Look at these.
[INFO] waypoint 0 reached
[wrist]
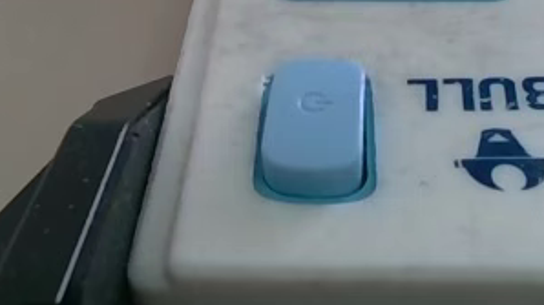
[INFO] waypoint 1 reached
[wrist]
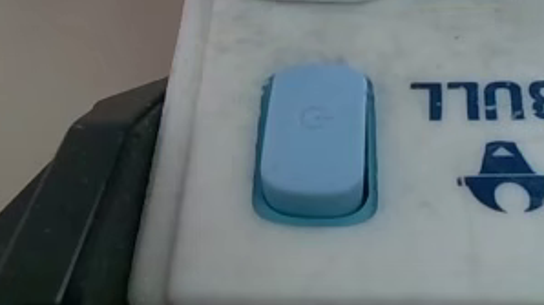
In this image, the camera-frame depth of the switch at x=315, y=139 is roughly three inches.
